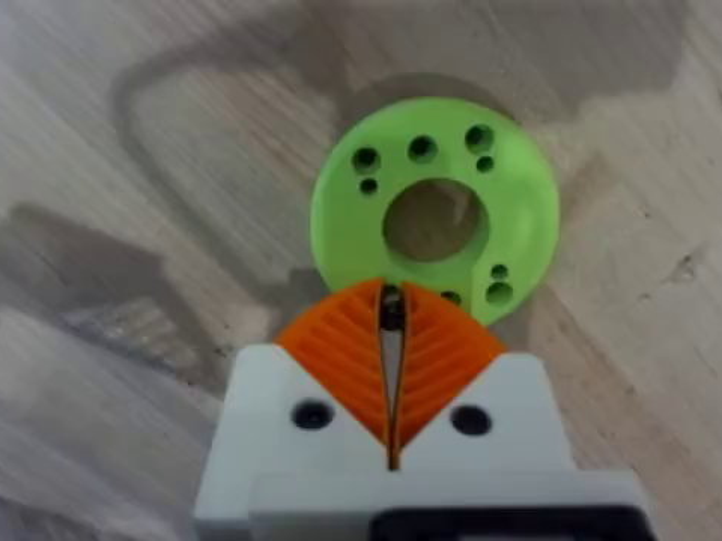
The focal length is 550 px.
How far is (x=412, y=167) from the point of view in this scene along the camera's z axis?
201mm

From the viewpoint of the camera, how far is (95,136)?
19.7 centimetres

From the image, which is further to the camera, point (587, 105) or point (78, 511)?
point (78, 511)

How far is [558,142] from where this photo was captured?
20.1cm

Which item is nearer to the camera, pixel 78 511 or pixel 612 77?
pixel 612 77

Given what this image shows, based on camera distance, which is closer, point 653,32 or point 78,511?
point 653,32

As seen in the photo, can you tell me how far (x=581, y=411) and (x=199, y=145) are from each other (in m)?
0.197

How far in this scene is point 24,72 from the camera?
18.9 cm

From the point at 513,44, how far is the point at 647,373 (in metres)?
0.153

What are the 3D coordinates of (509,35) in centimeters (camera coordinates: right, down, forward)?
(5.1, -8.1, 18.8)

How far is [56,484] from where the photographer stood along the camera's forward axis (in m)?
0.255

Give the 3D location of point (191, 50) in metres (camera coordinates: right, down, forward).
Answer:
(-0.057, -0.075, 0.188)

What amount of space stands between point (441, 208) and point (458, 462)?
108 mm

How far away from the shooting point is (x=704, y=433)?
0.252m

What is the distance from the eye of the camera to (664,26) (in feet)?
0.615

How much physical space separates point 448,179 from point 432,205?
0.011 metres

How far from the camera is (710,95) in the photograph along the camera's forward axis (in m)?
0.196

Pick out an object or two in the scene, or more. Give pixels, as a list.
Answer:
- small dark screw (391, 313)
